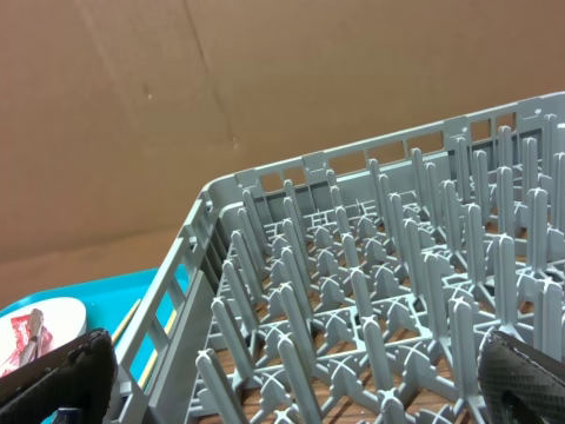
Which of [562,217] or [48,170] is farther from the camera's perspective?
[48,170]

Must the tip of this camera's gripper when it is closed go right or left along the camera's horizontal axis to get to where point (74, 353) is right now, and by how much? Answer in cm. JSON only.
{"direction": "left", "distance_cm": 4.7}

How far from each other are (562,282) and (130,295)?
0.476 meters

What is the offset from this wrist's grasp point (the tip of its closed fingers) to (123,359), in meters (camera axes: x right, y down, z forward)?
(-0.103, 0.059, 0.148)

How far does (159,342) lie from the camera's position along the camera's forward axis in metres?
0.291

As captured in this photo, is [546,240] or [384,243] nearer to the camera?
[546,240]

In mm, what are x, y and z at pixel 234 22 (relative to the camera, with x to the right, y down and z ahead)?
(-63, -253, 511)

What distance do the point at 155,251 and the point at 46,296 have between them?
157mm

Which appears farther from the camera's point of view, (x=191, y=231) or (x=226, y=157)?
(x=226, y=157)

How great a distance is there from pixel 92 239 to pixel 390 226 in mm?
556

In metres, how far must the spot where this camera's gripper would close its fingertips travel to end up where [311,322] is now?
0.262

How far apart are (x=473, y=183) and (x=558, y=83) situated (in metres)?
0.194

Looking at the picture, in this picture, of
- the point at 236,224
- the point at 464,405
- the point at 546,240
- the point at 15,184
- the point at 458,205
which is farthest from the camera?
the point at 15,184

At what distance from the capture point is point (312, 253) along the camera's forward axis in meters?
0.465

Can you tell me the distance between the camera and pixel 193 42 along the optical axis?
53.0 cm

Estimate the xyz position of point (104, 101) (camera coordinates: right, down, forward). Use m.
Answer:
(-0.271, -0.168, 0.589)

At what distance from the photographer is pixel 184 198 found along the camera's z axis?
65.1cm

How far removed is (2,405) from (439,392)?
26.8cm

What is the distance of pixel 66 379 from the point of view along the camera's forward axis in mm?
77

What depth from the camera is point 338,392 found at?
0.275m

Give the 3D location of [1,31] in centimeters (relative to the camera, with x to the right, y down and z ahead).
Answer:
(-40.4, -26.1, 55.9)

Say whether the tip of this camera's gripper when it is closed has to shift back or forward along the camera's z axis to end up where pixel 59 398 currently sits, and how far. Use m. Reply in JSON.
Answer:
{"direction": "back", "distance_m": 0.019}

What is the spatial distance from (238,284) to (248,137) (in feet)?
0.989

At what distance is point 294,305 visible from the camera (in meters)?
0.283

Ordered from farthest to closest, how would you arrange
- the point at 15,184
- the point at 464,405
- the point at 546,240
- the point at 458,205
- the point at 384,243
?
the point at 15,184 > the point at 384,243 > the point at 458,205 > the point at 546,240 > the point at 464,405

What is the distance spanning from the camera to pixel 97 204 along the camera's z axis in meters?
0.681

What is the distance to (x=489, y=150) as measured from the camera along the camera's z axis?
0.462 metres
